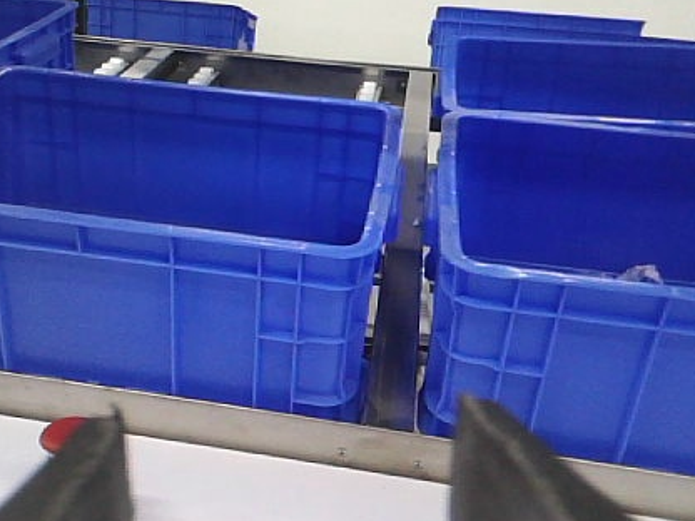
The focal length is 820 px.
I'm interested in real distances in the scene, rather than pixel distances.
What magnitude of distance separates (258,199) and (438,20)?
1073mm

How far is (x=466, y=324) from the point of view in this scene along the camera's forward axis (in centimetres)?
57.1

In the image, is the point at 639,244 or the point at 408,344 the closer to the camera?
the point at 408,344

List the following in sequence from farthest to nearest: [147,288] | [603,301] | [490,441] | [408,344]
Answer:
[408,344] > [147,288] > [603,301] > [490,441]

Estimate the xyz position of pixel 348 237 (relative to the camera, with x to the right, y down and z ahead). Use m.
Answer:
(0.001, -0.024, 0.871)

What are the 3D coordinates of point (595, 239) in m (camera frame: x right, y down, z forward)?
(0.247, -0.021, 0.855)

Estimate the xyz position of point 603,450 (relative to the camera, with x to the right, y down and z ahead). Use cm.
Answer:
(18.0, 13.4, 60.9)

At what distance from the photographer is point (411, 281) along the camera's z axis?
800 millimetres

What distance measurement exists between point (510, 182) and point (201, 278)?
38.1 cm

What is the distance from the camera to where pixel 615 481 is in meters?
0.606

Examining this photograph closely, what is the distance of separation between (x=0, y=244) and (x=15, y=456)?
156mm

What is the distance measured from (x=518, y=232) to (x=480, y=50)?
0.323 meters

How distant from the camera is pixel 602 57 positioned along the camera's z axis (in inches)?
41.86

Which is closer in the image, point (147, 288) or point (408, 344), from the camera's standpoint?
point (147, 288)

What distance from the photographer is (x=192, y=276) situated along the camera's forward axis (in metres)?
0.574

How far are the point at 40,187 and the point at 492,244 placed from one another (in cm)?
48.9

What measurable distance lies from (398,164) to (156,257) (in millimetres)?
233

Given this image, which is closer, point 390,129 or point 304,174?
point 390,129

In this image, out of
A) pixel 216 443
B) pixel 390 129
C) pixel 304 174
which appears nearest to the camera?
pixel 216 443

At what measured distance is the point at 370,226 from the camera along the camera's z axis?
58.5cm

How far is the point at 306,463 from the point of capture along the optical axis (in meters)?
0.620

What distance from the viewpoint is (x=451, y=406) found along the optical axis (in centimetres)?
60.8

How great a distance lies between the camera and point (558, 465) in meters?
0.095
